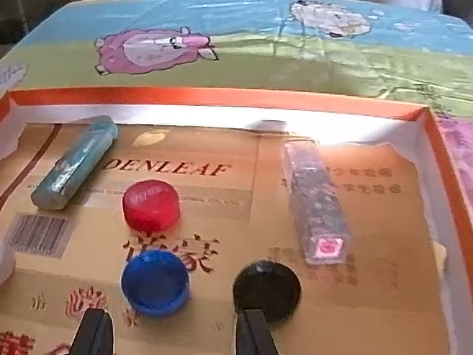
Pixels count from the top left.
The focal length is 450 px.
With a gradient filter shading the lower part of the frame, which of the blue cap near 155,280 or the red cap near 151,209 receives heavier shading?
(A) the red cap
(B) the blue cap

B

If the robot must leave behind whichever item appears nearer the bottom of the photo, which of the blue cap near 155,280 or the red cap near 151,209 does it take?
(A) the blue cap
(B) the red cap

B

